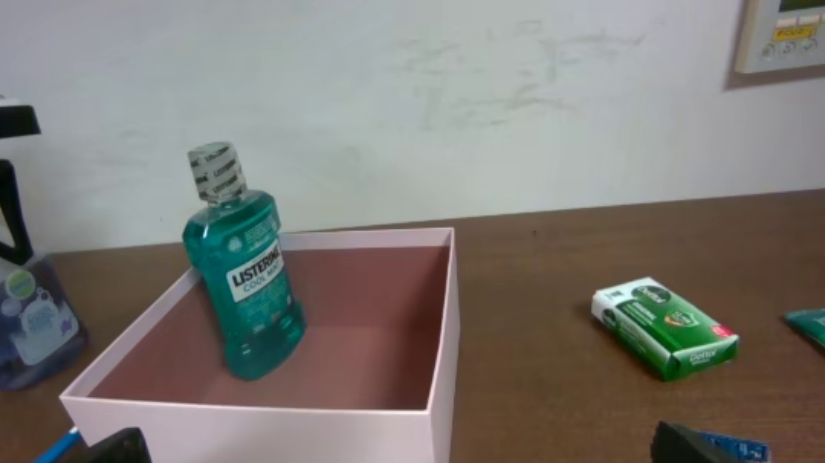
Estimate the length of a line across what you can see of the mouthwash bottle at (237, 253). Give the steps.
Real span ≈ 17.8 cm
Opposite edges: (207, 146), (271, 371)
Span in pixels = √((271 - 207)² + (371 - 146)²) = 234 px
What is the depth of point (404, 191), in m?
0.624
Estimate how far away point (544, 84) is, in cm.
54.6
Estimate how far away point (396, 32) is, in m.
0.530
